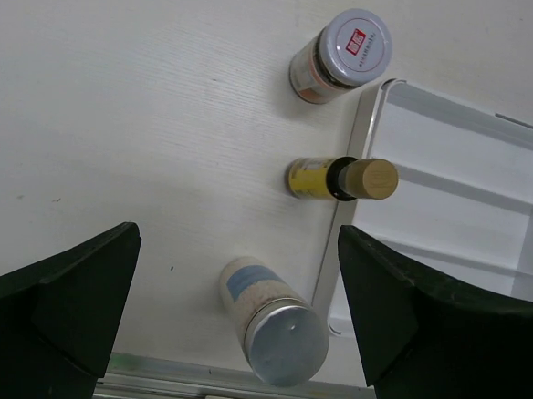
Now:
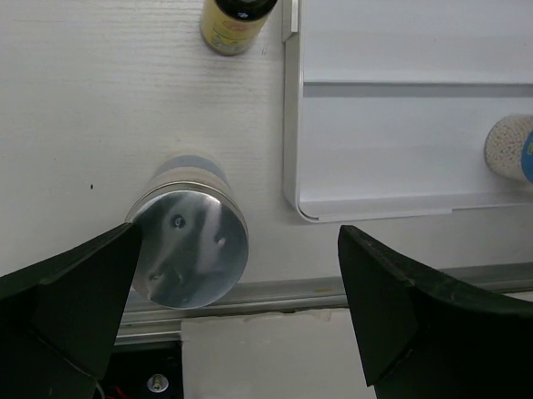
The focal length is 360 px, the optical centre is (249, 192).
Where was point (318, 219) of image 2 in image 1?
[340, 333]
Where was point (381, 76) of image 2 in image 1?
[398, 236]
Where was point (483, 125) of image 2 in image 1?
hidden
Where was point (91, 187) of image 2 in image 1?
[172, 268]
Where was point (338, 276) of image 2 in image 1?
[337, 384]
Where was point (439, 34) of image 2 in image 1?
[441, 216]
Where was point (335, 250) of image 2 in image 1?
[340, 360]
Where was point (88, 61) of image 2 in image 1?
[201, 178]
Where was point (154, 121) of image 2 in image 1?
[234, 231]
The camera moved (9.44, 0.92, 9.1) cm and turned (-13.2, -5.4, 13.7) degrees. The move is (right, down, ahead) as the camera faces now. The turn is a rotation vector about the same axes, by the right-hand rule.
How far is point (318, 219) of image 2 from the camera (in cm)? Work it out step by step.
In image 1: (340, 333)
Lens distortion: small
Corrected for the turn = (340, 333) rotated by (13.2, 5.4, -13.7) degrees = (392, 219)
Parallax in x = 392 − 318 = 74 px
Pixels from centre = 392 − 249 = 143 px
Depth = (focal length × move right − pixels from centre × move ahead) / parallax = (360 × 9.44 − 143 × 9.1) / 74 = (3398.4 − 1301.3) / 74 = 2097.1 / 74 = 28.3 cm
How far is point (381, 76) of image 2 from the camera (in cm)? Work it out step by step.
In image 1: (398, 236)
Lens distortion: small
Corrected for the turn = (398, 236) rotated by (13.2, 5.4, -13.7) degrees = (438, 111)
Parallax in x = 438 − 381 = 57 px
Pixels from centre = 438 − 249 = 189 px
Depth = (focal length × move right − pixels from centre × move ahead) / parallax = (360 × 9.44 − 189 × 9.1) / 57 = (3398.4 − 1719.9) / 57 = 1678.5 / 57 = 29.4 cm
